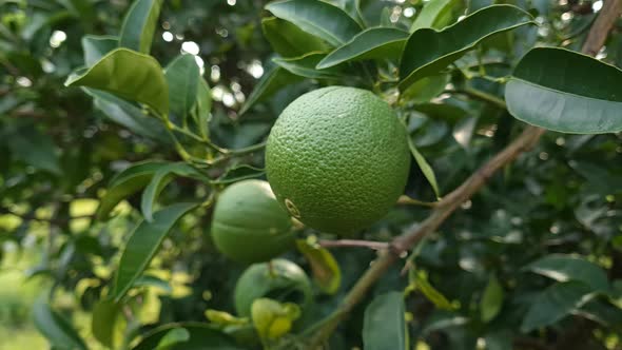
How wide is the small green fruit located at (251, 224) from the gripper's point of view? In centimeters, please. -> Looks like 5.0 cm.
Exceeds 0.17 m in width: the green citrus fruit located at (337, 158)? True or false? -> false
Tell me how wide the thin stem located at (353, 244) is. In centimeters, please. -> Somewhere near 0.4 cm.
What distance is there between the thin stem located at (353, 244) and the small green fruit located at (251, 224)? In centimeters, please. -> The distance is about 6.4 cm.
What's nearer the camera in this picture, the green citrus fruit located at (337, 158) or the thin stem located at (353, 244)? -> That would be the green citrus fruit.
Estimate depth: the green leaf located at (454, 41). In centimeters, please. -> Roughly 45.1 cm.
